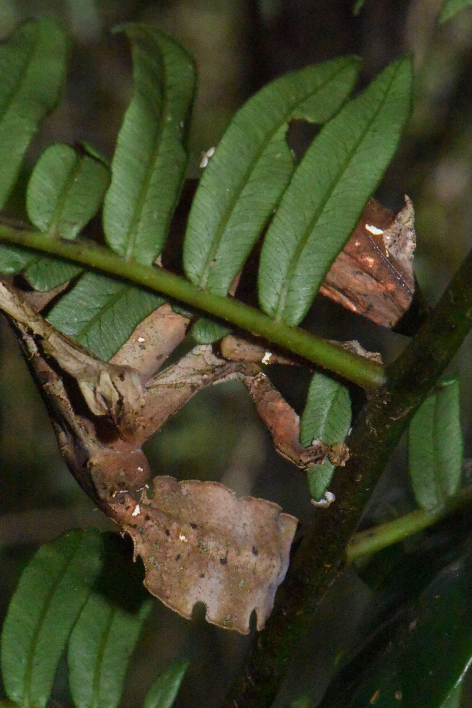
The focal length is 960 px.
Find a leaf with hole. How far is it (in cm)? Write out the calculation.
Position in the image: (256, 171)
Endpoints: (194, 333), (336, 59)
Apparent span = √((336 − 194)² + (333 − 59)²) = 309 px
True span ≈ 4.5 cm
Depth = focal length × true span / apparent span = 960 × 4.5 / 309 = 14.0 cm
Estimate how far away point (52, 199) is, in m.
0.138
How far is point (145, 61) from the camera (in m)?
0.130
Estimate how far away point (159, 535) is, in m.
0.155
